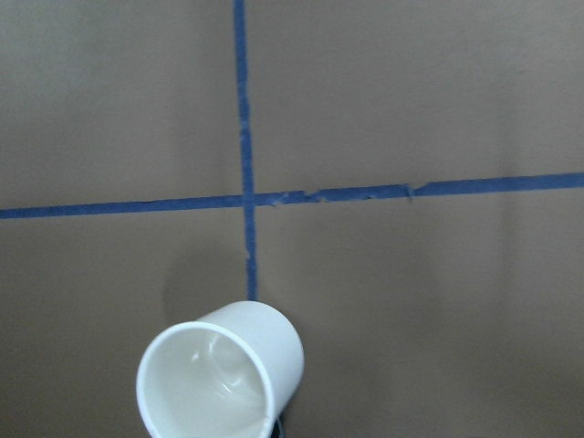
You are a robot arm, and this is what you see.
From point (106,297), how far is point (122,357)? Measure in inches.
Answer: It's about 2.2 inches.
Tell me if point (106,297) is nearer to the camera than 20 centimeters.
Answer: Nope.
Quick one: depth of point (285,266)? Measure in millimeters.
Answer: Around 337 millimeters.
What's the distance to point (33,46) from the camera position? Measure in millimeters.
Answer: Roughly 403 millimeters from the viewpoint.
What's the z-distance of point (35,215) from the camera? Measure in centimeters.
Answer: Roughly 40.9 centimeters.
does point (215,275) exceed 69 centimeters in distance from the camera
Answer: Nope.
